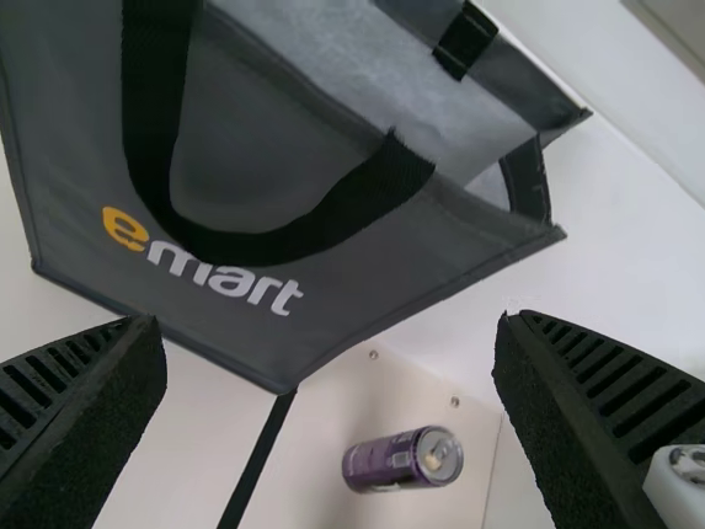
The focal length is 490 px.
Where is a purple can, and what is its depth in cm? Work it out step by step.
Pixel: (422, 458)
Edges: (400, 433), (404, 487)
Size in the image = √((404 − 400)² + (487 − 433)²) = 54 px
Real size ≈ 5.2 cm
Distance from the camera = focal length × real size ÷ size in the image = 490 × 5.2 ÷ 54 = 47.2 cm
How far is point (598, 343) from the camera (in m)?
0.09
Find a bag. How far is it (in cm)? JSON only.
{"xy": [242, 171], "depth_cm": 25.8}
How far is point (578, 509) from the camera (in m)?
0.07
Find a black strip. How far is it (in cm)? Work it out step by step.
Pixel: (471, 31)
Edges: (447, 30), (480, 53)
Size in the image = √((480 − 447)² + (53 − 30)²) = 40 px
Real size ≈ 2.5 cm
Distance from the camera = focal length × real size ÷ size in the image = 490 × 2.5 ÷ 40 = 30.6 cm
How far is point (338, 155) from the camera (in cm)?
23.7
